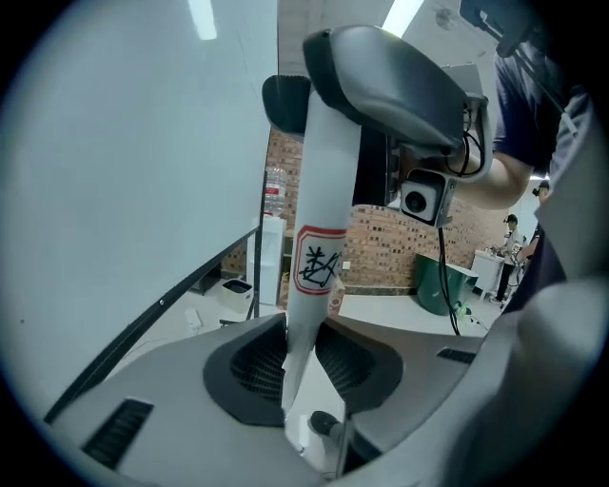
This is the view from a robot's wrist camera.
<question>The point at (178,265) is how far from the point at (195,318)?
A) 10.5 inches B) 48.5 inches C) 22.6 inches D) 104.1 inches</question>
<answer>B)</answer>
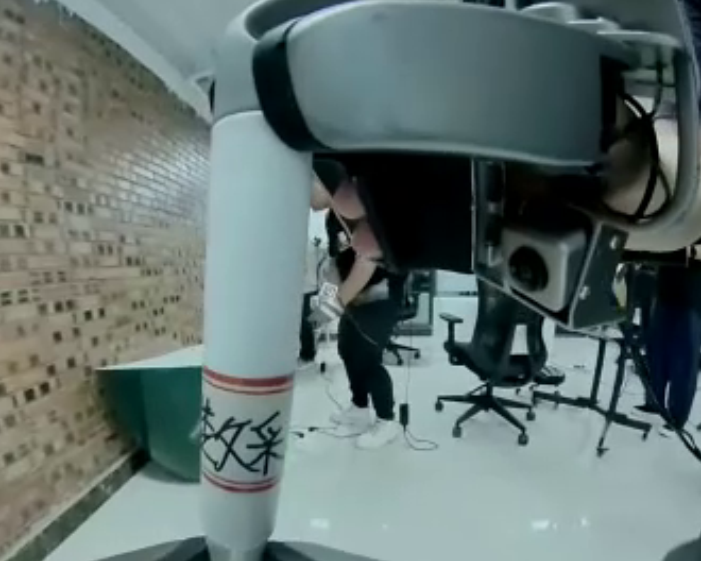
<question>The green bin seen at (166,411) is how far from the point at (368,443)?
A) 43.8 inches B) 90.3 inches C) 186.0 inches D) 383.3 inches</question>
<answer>A)</answer>
